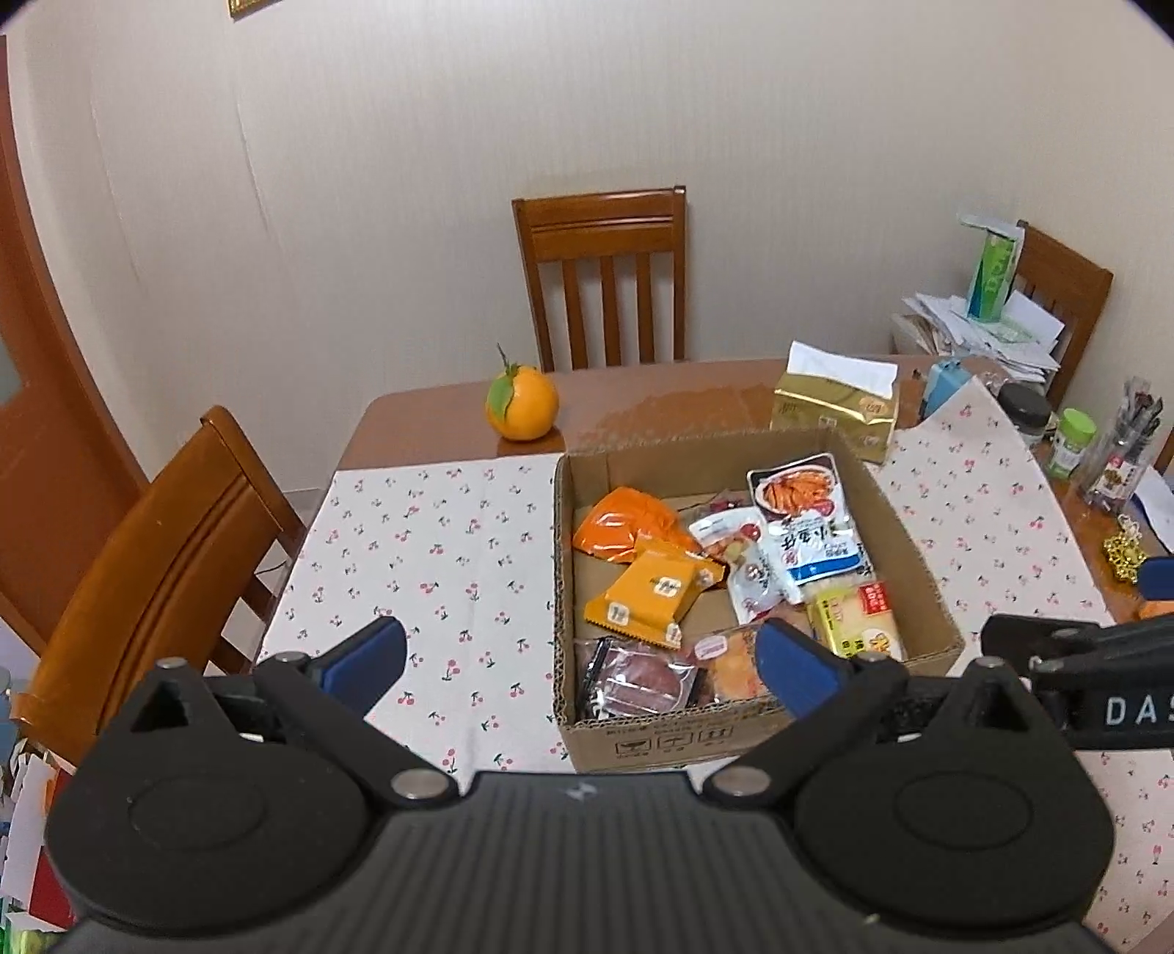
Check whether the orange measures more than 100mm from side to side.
No.
